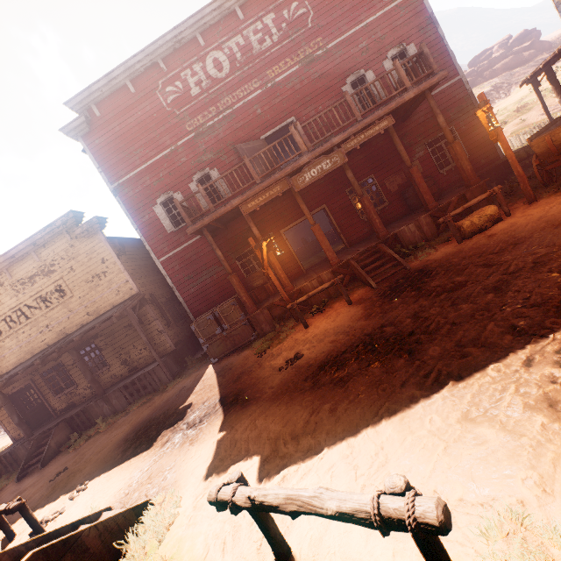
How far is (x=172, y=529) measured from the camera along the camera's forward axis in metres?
3.72

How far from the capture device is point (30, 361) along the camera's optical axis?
12211 millimetres

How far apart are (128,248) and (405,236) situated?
43.6 feet

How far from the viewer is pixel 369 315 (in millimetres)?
6918

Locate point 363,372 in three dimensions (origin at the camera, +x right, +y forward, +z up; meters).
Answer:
(1.39, 4.71, -1.54)

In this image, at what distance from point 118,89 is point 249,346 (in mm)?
12765

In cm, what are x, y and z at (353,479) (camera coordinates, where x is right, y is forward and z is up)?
(77, 294, -209)

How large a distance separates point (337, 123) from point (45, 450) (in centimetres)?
1808

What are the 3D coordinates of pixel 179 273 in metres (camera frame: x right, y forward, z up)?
(-4.85, 13.45, 0.32)

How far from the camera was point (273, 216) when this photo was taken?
13039 millimetres

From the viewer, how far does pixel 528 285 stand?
14.6ft

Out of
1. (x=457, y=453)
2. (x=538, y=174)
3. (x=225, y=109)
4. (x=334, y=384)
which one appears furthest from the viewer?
(x=225, y=109)

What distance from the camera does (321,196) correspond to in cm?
1288

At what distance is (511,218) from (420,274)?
301 cm

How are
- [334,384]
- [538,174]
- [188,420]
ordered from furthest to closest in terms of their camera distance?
[538,174], [188,420], [334,384]

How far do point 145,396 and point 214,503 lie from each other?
1112 centimetres

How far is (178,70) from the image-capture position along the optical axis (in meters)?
12.4

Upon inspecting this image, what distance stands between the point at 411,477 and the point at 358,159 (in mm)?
12585

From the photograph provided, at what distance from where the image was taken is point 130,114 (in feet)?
41.6

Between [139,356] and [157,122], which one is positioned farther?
[139,356]

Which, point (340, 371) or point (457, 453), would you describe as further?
point (340, 371)

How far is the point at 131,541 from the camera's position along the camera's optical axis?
380cm

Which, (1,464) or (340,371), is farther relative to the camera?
(1,464)
